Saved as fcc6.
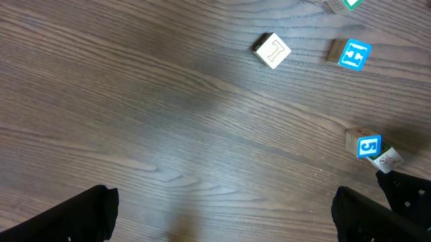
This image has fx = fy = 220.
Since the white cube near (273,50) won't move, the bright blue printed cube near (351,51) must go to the left in the image to meet it.
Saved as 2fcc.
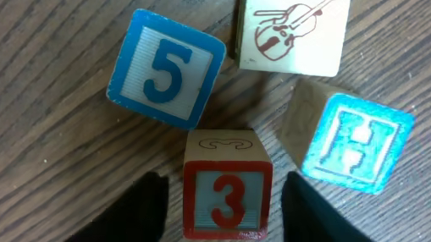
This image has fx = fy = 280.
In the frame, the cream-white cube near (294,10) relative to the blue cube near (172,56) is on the right.
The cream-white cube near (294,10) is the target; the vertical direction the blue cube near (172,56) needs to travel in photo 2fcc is up.
